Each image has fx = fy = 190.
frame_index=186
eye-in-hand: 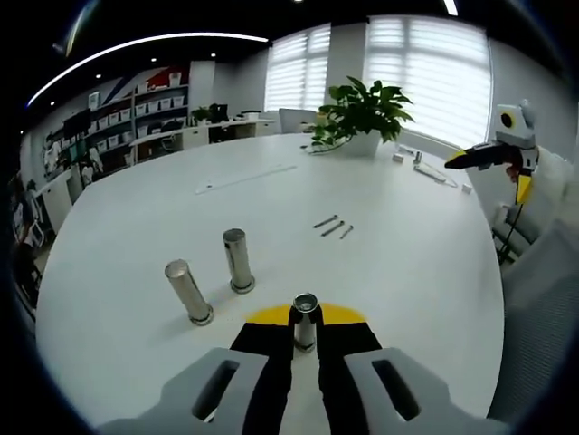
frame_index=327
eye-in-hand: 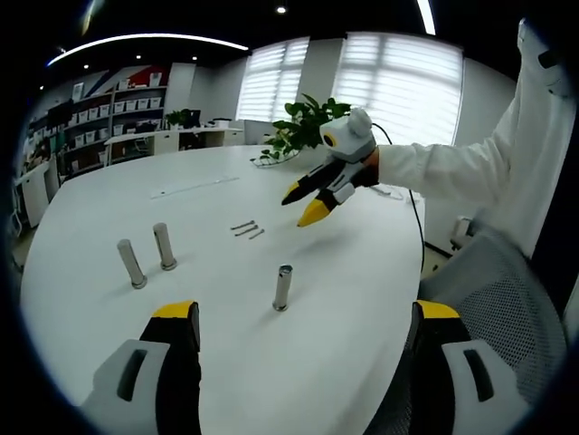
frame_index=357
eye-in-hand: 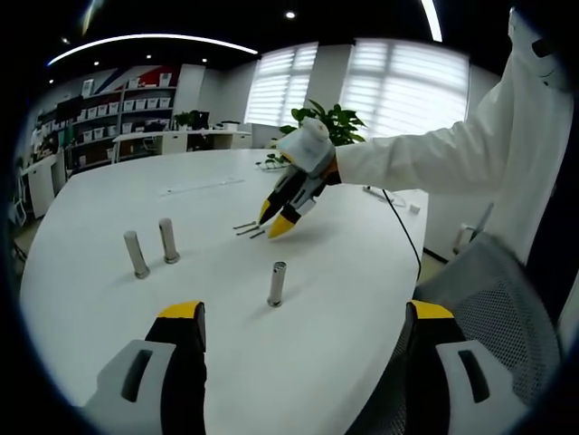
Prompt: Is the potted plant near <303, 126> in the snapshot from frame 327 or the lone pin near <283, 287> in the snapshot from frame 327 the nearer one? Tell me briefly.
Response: The lone pin sits closer.

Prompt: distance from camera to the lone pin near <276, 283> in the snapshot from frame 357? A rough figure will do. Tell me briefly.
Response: I'd estimate 0.2 m.

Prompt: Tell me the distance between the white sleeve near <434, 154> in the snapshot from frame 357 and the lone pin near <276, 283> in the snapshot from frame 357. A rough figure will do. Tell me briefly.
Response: ~0.3 m

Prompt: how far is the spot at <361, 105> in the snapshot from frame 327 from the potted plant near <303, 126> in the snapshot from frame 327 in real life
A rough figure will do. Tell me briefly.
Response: Around 1.9 m.

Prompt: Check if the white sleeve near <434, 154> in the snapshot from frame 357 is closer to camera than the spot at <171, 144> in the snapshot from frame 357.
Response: Yes

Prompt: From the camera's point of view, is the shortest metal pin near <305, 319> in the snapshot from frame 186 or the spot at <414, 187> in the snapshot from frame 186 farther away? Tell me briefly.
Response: The spot at <414, 187> in the snapshot from frame 186 is deeper.

